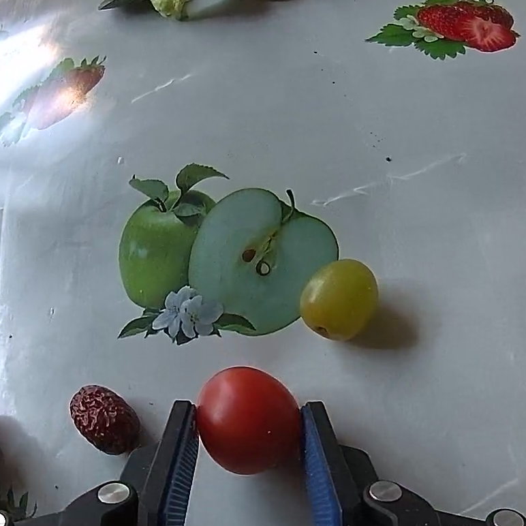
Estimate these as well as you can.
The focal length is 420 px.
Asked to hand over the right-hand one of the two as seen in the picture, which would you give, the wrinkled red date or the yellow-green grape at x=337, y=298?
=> the yellow-green grape
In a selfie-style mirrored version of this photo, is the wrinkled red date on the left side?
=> no
